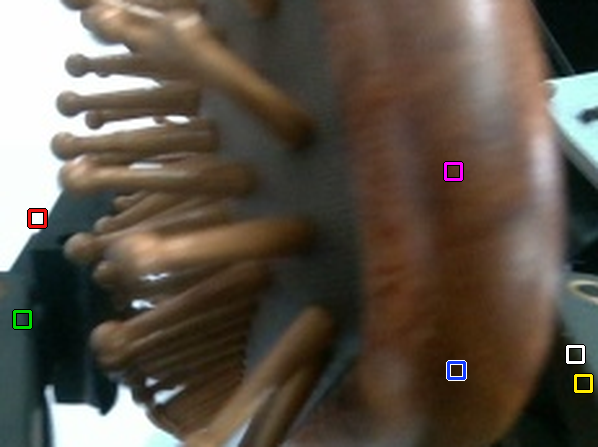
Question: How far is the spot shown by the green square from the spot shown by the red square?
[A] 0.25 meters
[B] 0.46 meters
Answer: [A] 0.25 meters

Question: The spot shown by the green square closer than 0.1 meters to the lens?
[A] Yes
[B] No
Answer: [A] Yes

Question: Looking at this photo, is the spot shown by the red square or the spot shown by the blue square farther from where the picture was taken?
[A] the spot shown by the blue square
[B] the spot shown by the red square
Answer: [B] the spot shown by the red square

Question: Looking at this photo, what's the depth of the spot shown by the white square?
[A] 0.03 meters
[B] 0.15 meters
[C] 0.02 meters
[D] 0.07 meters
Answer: [D] 0.07 meters

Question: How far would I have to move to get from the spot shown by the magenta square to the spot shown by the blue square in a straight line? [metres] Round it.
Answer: 0.02 meters.

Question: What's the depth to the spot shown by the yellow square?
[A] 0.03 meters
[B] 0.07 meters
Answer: [B] 0.07 meters

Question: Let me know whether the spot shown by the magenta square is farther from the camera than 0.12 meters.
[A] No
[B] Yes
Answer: [A] No

